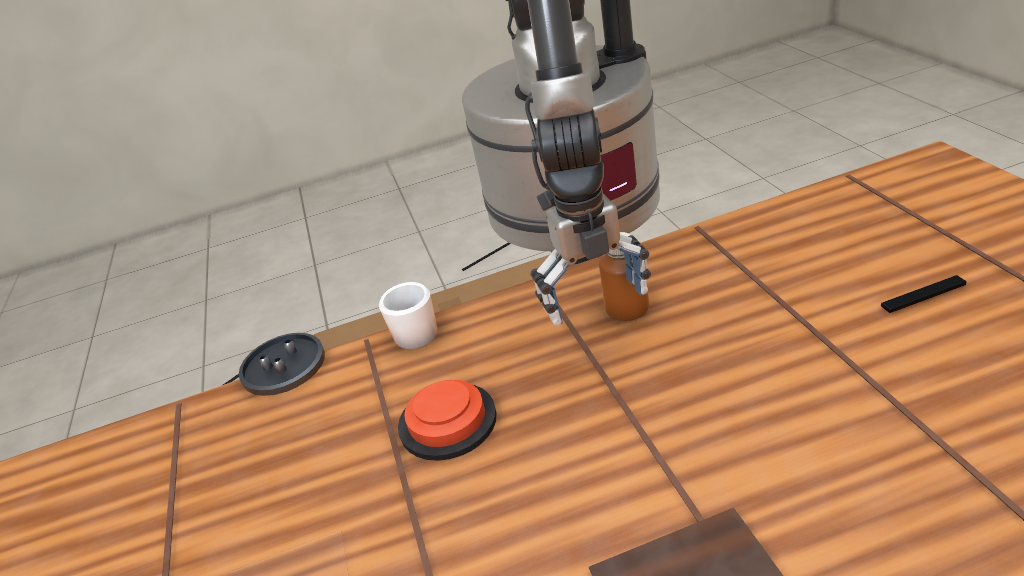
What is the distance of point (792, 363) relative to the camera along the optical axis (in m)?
1.039

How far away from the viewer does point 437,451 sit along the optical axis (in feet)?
3.320

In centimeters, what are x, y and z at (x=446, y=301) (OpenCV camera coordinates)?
(-23.4, 4.8, 270.9)

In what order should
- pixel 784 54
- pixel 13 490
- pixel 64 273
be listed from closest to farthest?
pixel 13 490 < pixel 64 273 < pixel 784 54

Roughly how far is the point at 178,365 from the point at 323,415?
184.4 centimetres

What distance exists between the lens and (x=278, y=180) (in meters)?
3.716

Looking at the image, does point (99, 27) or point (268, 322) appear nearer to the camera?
point (268, 322)

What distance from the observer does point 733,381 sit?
40.60 inches

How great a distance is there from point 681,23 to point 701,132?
2.725 ft

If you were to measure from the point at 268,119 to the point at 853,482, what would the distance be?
3253 millimetres

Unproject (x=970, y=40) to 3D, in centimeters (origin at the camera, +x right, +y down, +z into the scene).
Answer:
(205.7, -111.0, 339.6)

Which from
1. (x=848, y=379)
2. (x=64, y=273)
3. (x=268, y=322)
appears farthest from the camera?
(x=64, y=273)

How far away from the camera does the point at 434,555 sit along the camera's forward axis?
89.2cm

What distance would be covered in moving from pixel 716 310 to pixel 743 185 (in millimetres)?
2008

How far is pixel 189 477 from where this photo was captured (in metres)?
1.072

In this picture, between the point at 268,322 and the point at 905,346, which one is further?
the point at 268,322

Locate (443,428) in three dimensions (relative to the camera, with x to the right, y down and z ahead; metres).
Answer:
(-0.091, 0.188, 1.011)

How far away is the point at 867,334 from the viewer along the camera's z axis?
1057 mm

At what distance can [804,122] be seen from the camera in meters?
3.356

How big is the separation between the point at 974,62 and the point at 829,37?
2.763 feet

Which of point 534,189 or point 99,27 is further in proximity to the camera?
point 99,27

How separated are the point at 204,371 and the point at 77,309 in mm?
929

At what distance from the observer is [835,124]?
3.289 m
